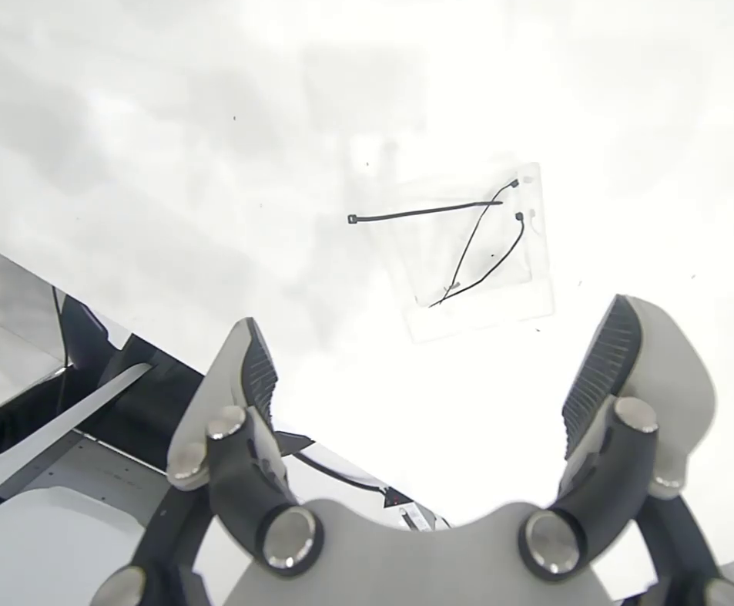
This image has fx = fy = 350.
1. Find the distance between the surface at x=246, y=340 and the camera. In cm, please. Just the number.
11.0
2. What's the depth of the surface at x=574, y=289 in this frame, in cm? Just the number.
22.5
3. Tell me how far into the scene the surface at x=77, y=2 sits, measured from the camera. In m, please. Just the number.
0.201
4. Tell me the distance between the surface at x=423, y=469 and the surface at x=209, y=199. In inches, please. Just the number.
12.1
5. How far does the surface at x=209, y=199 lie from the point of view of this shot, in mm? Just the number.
242
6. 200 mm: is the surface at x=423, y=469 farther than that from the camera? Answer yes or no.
yes
